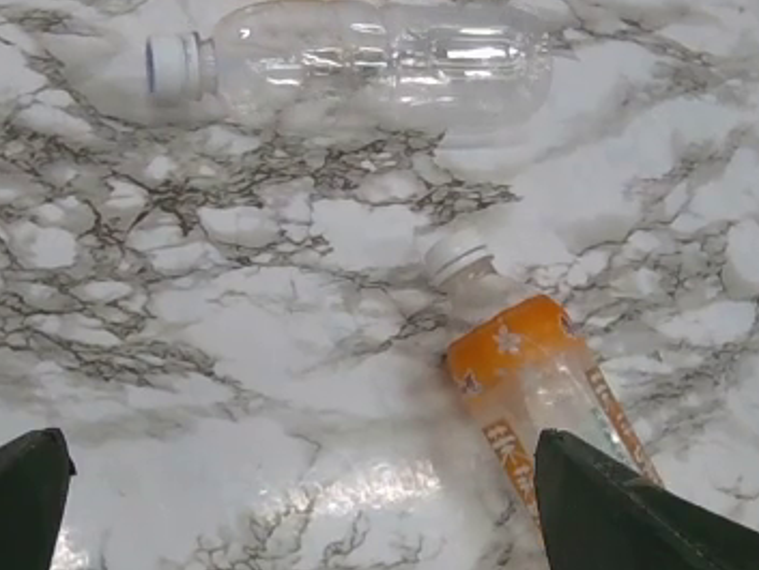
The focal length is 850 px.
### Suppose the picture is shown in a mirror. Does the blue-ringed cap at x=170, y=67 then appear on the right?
Yes.

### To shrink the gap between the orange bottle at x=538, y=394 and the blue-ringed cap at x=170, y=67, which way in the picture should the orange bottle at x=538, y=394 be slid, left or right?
Left.

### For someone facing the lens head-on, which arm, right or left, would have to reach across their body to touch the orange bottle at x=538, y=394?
Right.

